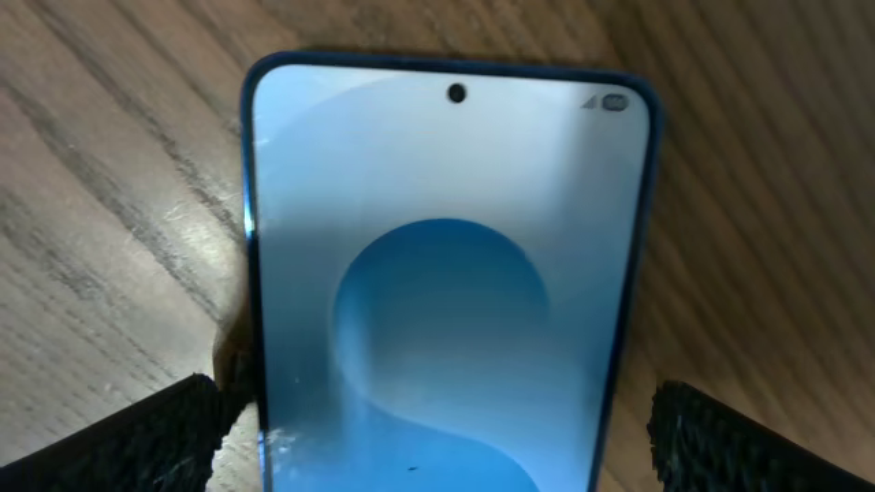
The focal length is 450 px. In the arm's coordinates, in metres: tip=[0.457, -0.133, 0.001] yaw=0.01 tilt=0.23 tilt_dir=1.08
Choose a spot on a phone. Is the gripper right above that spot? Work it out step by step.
Phone: pixel (447, 176)
Going straight down, the gripper lands at: (436, 400)
Offset right in the image ≈ 0.001 m
Offset up in the image ≈ 0.048 m
Image right, in the arm's axes = (cos(yaw), sin(yaw)) = (cos(0.01), sin(0.01)) = (1.000, 0.010)
Image up, in the arm's axes = (-sin(yaw), cos(yaw)) = (-0.010, 1.000)
Move = offset right × image right + offset up × image up = 0.001 × (1.000, 0.010) + 0.048 × (-0.010, 1.000) = (0.001, 0.048) m
New position = tip + move = (0.457, -0.133) + (0.001, 0.048) = (0.458, -0.085) m
Distance to move = √(0.001² + 0.048²) = 0.048 m
Lined up (within 0.02 m)? 0.048 ≥ 0.02, so no
